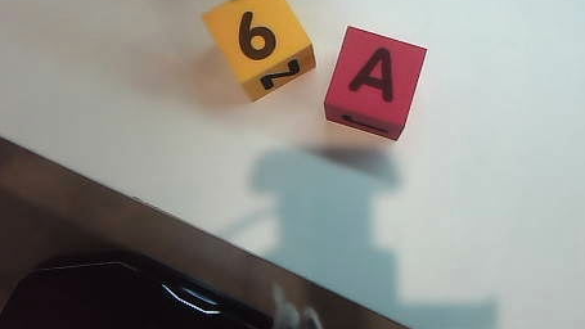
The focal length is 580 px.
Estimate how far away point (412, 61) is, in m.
0.350
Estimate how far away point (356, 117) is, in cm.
35.8
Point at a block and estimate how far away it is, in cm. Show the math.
Location: (374, 81)
Edges: (334, 71), (413, 95)
Apparent span = √((413 - 334)² + (95 - 71)²) = 83 px
Physical span ≈ 4.9 cm
Distance = focal length · physical span / apparent span = 580 · 4.9 / 83 = 34.2 cm
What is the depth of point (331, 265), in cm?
37.3
